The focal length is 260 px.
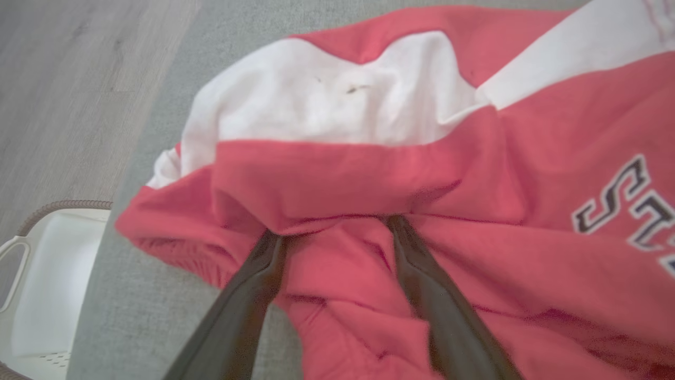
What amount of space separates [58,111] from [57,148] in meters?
0.11

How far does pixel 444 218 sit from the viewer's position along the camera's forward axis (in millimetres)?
92

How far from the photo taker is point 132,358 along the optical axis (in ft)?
0.33

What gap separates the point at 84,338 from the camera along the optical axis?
0.11 meters

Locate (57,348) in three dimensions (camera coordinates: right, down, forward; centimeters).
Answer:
(-40.1, 20.9, 33.9)

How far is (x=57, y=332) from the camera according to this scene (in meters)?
0.35

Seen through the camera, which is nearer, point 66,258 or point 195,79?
point 195,79

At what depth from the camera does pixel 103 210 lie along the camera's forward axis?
361 mm

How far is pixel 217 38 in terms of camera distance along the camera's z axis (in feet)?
0.48

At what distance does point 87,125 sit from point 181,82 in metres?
0.70

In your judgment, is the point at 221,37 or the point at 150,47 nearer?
the point at 221,37

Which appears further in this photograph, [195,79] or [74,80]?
[74,80]

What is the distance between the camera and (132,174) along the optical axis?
132 millimetres

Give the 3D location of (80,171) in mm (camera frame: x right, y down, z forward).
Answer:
(-591, -70, 567)

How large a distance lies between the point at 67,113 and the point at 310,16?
82.3 centimetres

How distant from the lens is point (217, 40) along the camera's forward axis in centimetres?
14.5

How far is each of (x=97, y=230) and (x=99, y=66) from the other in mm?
538
